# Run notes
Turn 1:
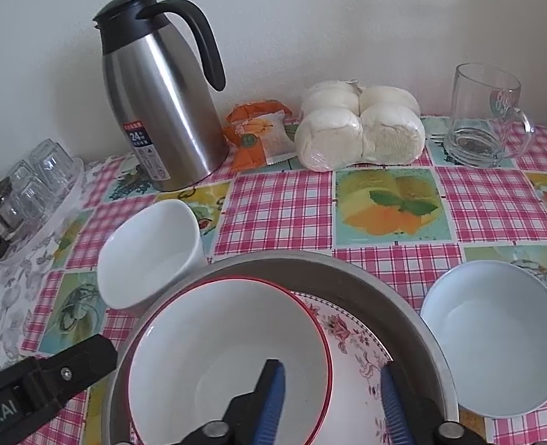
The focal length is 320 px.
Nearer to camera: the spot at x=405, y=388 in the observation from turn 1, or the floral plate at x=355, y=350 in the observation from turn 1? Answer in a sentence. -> Of the spot at x=405, y=388 in the observation from turn 1 and the floral plate at x=355, y=350 in the observation from turn 1, nearest the camera position is the spot at x=405, y=388 in the observation from turn 1.
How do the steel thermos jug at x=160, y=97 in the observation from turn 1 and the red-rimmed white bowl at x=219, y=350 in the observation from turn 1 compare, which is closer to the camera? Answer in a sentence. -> Out of the steel thermos jug at x=160, y=97 in the observation from turn 1 and the red-rimmed white bowl at x=219, y=350 in the observation from turn 1, closest to the camera is the red-rimmed white bowl.
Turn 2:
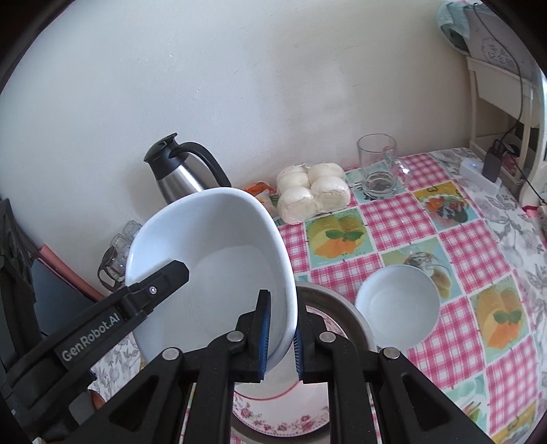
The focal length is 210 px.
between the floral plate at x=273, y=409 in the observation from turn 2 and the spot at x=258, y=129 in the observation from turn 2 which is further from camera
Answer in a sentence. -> Checking the floral plate at x=273, y=409 in the observation from turn 2 against the spot at x=258, y=129 in the observation from turn 2, the farther from the camera turns out to be the spot at x=258, y=129 in the observation from turn 2.
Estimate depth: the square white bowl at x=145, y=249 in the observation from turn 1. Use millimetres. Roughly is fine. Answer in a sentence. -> The square white bowl at x=145, y=249 in the observation from turn 1 appears at a camera distance of 330 millimeters.
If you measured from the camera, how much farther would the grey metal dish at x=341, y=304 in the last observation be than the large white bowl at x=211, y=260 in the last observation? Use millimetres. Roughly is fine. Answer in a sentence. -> The range offset of the grey metal dish at x=341, y=304 in the last observation beyond the large white bowl at x=211, y=260 in the last observation is 98 millimeters.
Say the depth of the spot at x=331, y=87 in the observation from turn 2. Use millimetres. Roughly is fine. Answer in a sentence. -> From where the picture was taken, the spot at x=331, y=87 in the observation from turn 2 is about 373 millimeters away.
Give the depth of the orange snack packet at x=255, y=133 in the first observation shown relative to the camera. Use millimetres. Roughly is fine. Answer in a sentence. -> In camera coordinates, the orange snack packet at x=255, y=133 in the first observation shown has a depth of 400 millimeters.
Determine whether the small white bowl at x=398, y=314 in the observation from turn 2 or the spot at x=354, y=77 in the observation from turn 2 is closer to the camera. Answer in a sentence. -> Of the small white bowl at x=398, y=314 in the observation from turn 2 and the spot at x=354, y=77 in the observation from turn 2, the lower depth value goes to the small white bowl at x=398, y=314 in the observation from turn 2.
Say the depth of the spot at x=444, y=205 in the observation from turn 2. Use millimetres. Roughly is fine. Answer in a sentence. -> The photo places the spot at x=444, y=205 in the observation from turn 2 at a depth of 320 millimeters.
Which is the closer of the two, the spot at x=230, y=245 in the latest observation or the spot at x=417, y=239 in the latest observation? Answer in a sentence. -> Of the spot at x=230, y=245 in the latest observation and the spot at x=417, y=239 in the latest observation, the camera is closer to the spot at x=230, y=245 in the latest observation.
